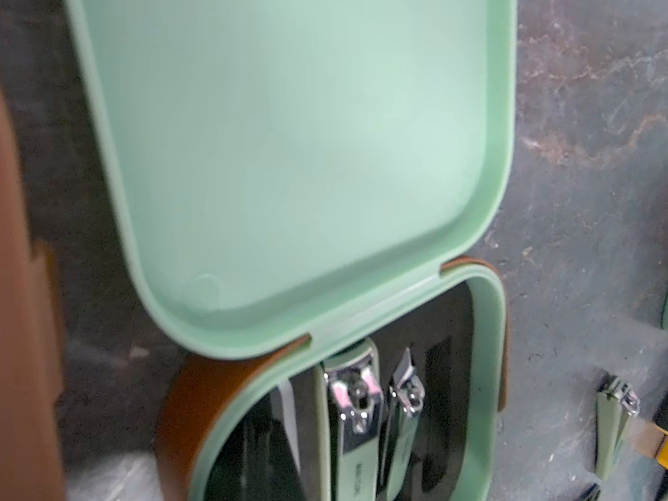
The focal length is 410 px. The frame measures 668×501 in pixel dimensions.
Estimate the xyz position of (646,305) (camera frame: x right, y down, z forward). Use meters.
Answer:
(0.194, 0.031, 0.311)

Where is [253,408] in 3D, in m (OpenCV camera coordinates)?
(-0.018, 0.032, 0.090)

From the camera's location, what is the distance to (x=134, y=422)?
8.8 centimetres

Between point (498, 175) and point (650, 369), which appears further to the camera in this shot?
point (650, 369)

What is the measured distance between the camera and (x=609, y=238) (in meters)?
0.241

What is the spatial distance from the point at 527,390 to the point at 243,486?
18.4 centimetres

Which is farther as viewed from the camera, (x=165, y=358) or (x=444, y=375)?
(x=444, y=375)

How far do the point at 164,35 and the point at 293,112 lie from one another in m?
0.028

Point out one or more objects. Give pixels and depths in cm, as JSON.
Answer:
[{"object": "loose clipper", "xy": [612, 422], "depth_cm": 29.8}]

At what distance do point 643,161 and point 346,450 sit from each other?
0.219 metres

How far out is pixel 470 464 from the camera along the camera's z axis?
7.06 inches

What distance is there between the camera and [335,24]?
3.19 inches

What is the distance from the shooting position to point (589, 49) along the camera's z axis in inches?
6.91

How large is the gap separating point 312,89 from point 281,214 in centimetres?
2.5

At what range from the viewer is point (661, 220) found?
0.287m

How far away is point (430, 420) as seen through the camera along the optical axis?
0.509ft

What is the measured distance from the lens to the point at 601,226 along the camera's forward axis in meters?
0.230

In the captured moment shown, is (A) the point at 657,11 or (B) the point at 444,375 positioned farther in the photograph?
(A) the point at 657,11
